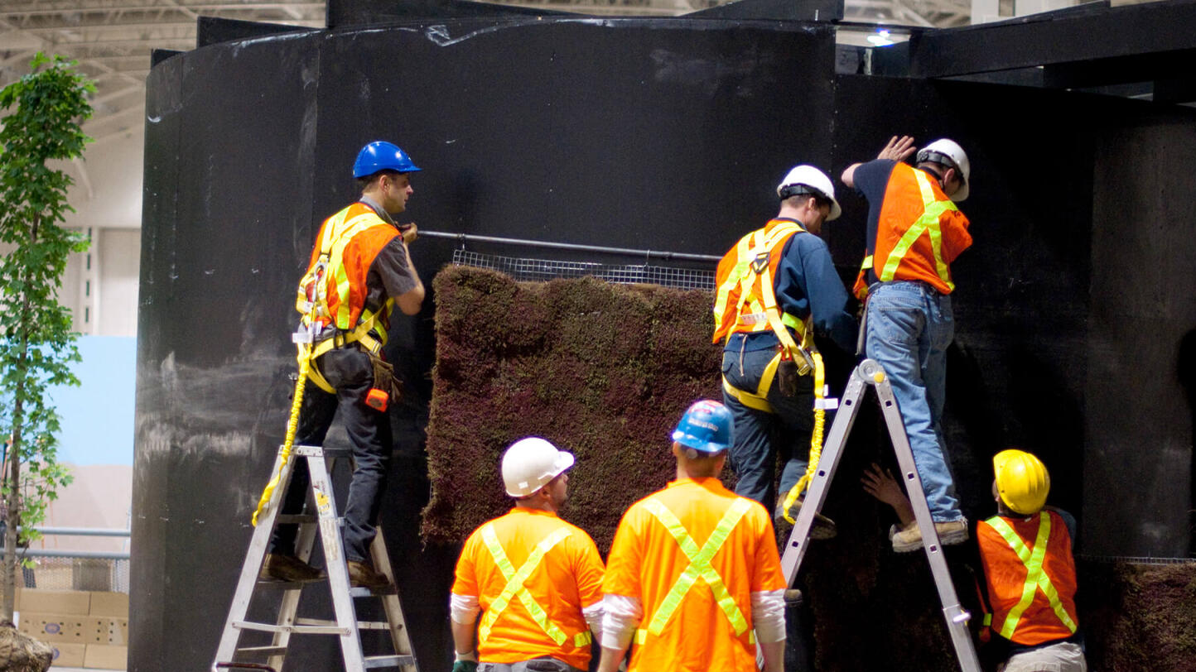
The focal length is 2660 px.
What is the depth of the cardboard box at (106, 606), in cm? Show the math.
Edges: (89, 602), (128, 605)
Physical span ≈ 36.7 cm
Apparent span = √((128 − 89)² + (605 − 602)²) = 39 px
Distance = focal length × physical span / apparent span = 2660 × 36.7 / 39 = 2503.1 cm
